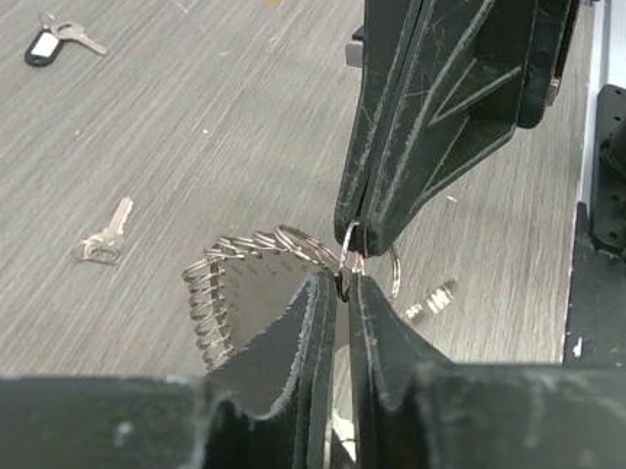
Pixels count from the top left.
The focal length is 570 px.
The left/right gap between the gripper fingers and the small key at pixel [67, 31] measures 23.4 cm to the left.
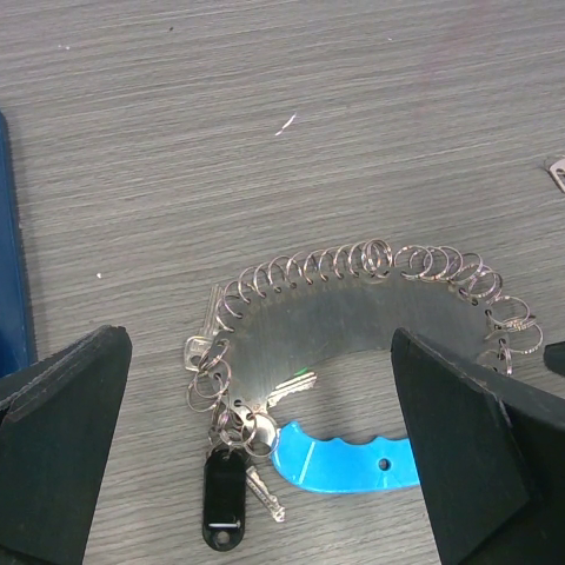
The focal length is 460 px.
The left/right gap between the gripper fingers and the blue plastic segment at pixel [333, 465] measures 3.6 cm to the right.
